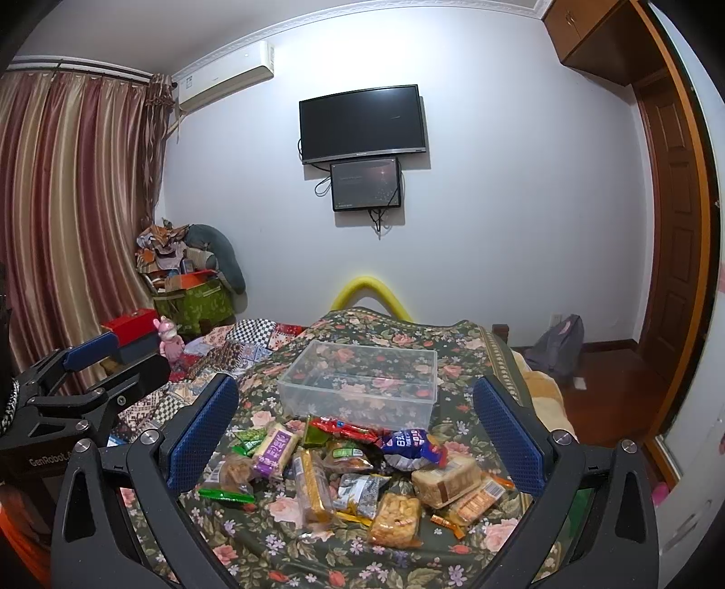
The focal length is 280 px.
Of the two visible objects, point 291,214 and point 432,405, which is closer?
point 432,405

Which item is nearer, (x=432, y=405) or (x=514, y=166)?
(x=432, y=405)

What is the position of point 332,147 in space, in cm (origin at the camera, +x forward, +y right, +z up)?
(144.7, -12.6, 88.5)

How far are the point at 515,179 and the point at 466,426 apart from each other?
4.922 ft

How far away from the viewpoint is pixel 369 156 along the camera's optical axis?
1440mm

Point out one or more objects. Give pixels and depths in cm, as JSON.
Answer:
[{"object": "blue bag", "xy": [410, 449], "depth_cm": 31.1}, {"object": "grey bag", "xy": [558, 347], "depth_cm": 121.1}]

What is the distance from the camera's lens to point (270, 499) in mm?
287

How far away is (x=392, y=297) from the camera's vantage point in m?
1.69

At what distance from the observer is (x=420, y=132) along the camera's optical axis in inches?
51.82

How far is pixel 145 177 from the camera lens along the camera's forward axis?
5.199 feet

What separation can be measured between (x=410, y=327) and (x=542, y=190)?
1265mm

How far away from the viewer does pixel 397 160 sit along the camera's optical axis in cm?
139.8

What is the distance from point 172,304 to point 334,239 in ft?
3.72

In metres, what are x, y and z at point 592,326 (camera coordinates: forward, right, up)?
(1.440, 1.677, -0.185)

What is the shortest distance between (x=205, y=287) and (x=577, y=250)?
2.41 m

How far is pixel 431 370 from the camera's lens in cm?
52.0

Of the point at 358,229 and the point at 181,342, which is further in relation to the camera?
the point at 358,229

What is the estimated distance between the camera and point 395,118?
4.321 feet
